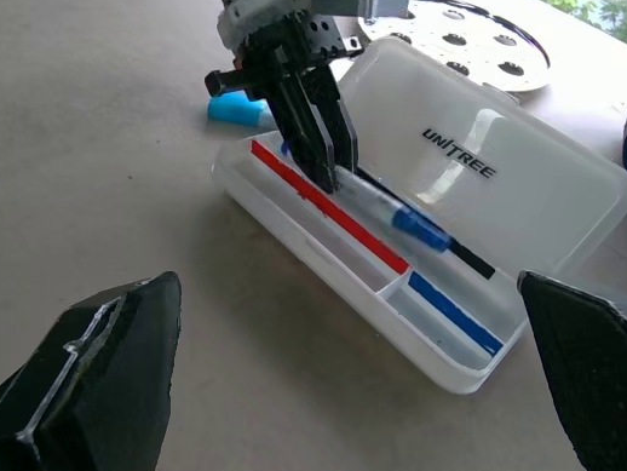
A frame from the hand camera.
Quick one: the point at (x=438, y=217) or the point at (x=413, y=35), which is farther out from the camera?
The point at (x=413, y=35).
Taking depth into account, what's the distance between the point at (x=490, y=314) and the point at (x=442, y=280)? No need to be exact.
3 cm.
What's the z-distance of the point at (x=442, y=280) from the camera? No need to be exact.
27 cm.
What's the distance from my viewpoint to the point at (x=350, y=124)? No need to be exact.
29 cm.
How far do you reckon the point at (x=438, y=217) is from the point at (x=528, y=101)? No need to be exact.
22 cm.
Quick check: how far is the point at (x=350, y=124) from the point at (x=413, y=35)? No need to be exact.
22 cm.
